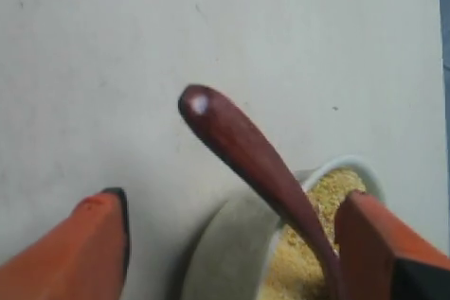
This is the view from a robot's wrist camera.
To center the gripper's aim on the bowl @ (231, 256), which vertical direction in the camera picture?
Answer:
Down
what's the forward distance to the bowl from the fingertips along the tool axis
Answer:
About 0.028 m
